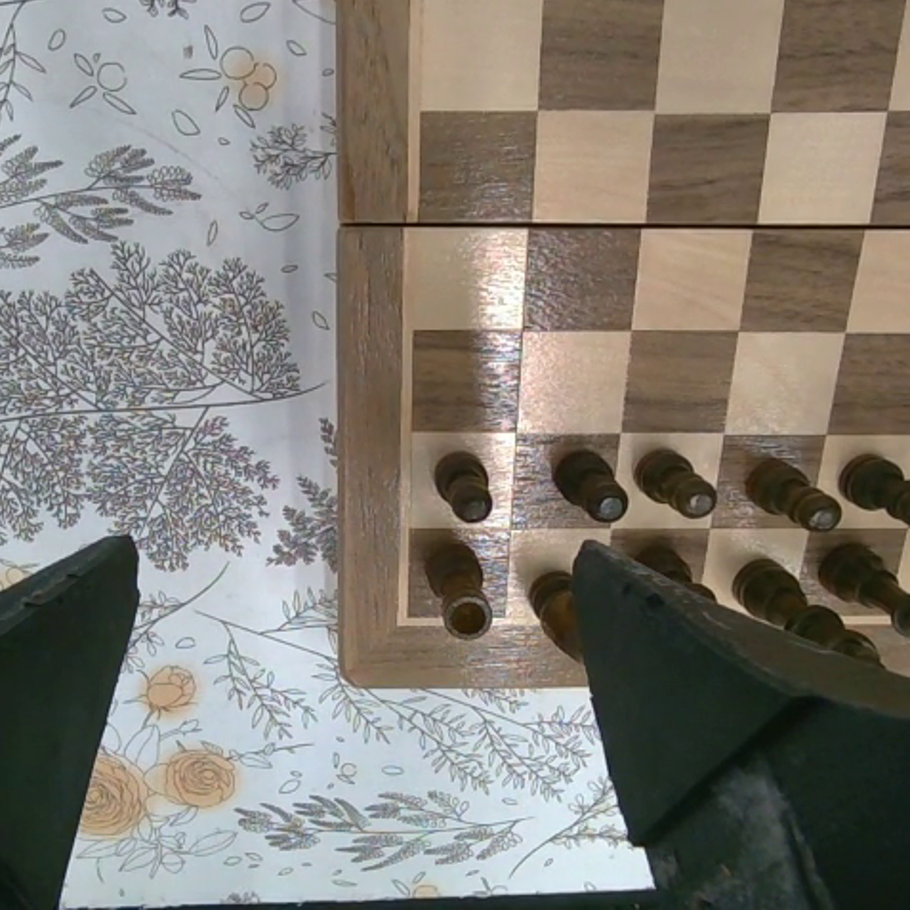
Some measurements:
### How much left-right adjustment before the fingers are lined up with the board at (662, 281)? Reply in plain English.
8.5 centimeters to the right to line up with the board at (662, 281).

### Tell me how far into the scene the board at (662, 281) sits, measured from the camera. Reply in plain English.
20.5 centimeters, roughly.

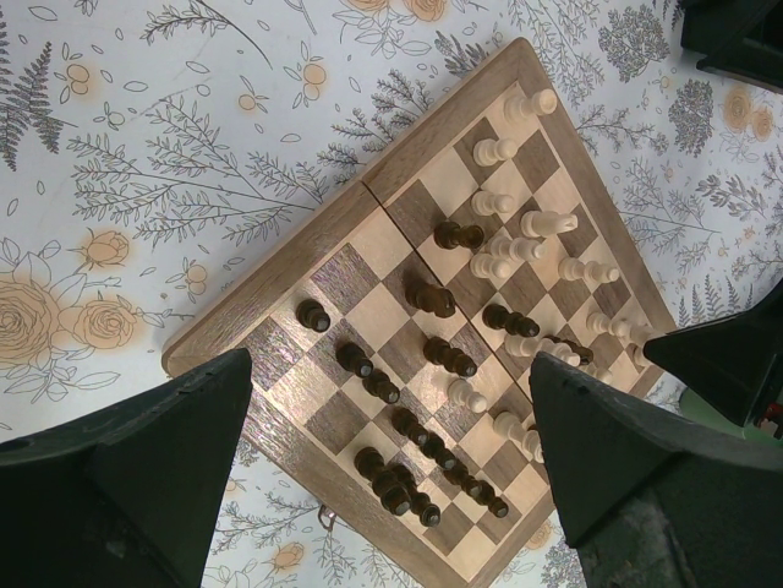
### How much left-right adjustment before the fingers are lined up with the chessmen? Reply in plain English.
3.6 centimeters to the right to line up with the chessmen.

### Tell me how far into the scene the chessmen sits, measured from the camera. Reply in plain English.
27.7 centimeters, roughly.

